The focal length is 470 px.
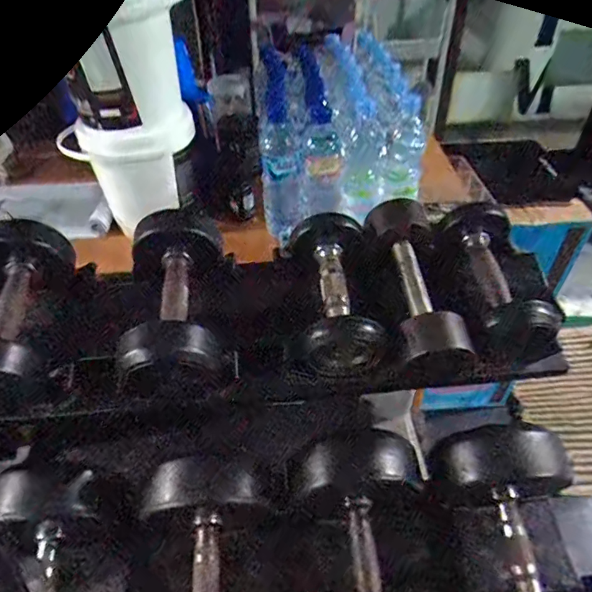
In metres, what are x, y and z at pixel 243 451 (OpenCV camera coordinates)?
(-0.071, 0.211, 0.640)

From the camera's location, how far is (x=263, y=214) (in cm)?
91.2

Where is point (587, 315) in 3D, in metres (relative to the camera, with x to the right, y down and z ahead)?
(1.186, 0.077, 1.915)

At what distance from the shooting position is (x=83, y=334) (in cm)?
63.2

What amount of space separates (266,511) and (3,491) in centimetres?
34.9

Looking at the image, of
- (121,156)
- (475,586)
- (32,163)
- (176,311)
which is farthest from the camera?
(32,163)

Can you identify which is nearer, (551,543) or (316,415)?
(316,415)

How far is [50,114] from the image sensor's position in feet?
3.64

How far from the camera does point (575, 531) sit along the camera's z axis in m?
1.31

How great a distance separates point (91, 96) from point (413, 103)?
0.50m

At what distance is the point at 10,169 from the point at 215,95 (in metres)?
0.52

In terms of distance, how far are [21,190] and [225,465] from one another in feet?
2.84

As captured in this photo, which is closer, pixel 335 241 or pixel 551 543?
pixel 335 241

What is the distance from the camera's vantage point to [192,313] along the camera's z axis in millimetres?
617

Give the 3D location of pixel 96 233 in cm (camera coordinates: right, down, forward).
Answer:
(-38.3, -11.9, 90.4)

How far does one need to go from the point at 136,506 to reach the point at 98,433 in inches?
4.65

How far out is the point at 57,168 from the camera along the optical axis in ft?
3.78

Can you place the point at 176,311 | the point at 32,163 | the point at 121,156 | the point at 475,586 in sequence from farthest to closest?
the point at 32,163, the point at 121,156, the point at 475,586, the point at 176,311

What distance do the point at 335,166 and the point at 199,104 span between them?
573 millimetres

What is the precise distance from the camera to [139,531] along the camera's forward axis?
0.67 m

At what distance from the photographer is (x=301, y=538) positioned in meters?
0.63

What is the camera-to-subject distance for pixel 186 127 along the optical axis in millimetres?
841

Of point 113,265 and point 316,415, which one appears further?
point 113,265
